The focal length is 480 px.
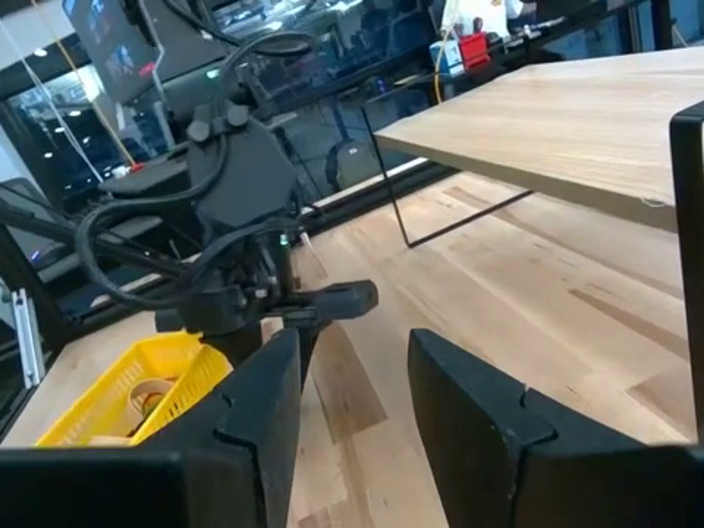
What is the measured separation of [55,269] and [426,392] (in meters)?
1.14

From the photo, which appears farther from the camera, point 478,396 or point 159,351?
point 159,351

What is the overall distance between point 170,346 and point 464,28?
235.6 cm

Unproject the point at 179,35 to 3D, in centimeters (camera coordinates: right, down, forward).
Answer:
(-13.9, -18.3, 37.4)

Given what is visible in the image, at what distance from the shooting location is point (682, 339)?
0.32m

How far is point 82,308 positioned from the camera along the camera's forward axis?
79.8cm

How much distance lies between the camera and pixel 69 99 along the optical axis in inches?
134.09

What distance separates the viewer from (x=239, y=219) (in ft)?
0.93

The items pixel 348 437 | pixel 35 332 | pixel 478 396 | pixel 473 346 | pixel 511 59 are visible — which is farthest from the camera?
pixel 511 59

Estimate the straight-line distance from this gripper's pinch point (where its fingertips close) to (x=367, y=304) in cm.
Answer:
23.8

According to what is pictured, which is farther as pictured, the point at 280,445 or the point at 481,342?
the point at 481,342

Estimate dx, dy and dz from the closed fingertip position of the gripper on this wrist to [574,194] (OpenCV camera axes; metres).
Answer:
(0.101, -0.052, 0.121)

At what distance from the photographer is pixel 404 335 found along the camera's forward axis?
431mm

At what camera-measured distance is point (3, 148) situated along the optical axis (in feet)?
11.09

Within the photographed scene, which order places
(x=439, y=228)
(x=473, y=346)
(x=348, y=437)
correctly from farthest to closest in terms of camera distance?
(x=439, y=228) > (x=473, y=346) > (x=348, y=437)

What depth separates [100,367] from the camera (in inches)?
23.57

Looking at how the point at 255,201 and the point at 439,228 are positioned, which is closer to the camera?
the point at 255,201

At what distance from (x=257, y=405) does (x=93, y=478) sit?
0.115 ft

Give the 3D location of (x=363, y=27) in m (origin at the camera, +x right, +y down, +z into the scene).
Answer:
(0.070, -1.629, 3.291)

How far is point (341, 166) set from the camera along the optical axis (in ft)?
11.57

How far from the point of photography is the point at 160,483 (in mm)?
35

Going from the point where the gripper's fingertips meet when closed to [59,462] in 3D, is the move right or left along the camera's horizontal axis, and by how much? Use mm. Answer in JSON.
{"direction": "left", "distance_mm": 25}

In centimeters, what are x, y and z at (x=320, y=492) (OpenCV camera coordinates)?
(-2.1, 14.7, 30.4)

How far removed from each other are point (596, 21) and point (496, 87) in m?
2.59

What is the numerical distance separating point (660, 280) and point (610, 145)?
17.4cm

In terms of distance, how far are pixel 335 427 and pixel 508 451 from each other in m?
0.31

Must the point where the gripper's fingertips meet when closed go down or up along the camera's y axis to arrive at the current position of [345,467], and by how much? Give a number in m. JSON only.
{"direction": "down", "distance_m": 0.115}
